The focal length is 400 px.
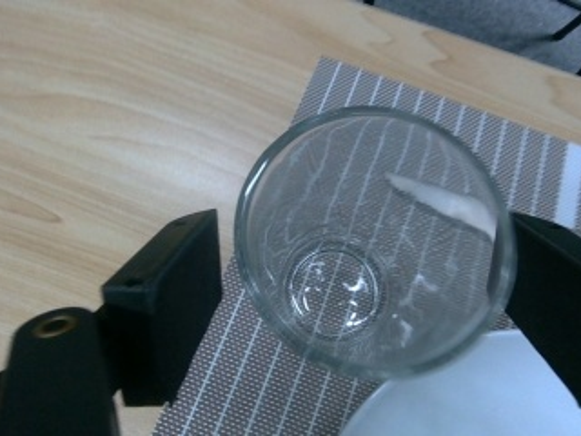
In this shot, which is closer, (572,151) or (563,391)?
(563,391)

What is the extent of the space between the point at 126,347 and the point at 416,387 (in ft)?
0.435

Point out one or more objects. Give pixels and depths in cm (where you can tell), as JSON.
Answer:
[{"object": "striped placemat", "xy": [569, 182], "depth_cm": 20.7}, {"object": "glass", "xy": [374, 240]}]

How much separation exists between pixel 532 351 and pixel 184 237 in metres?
0.162

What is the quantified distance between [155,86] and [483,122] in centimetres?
18.8

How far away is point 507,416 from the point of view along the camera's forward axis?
0.168m

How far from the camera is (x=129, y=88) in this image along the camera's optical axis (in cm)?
22.9

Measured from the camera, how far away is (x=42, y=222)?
20.5 cm

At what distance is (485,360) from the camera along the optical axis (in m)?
0.167

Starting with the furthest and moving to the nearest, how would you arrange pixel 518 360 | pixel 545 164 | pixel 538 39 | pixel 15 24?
pixel 538 39 > pixel 15 24 > pixel 545 164 > pixel 518 360

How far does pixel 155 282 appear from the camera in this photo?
71mm

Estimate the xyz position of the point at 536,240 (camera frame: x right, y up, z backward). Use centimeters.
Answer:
(5.4, -0.5, -8.2)

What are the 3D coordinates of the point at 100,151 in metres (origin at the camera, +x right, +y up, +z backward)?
(-0.100, 0.035, -0.216)

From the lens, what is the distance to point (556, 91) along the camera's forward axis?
8.85 inches

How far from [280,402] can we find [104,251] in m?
0.111

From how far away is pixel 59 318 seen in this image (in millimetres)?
70

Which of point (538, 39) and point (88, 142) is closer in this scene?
point (88, 142)

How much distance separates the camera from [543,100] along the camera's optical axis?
8.79 inches
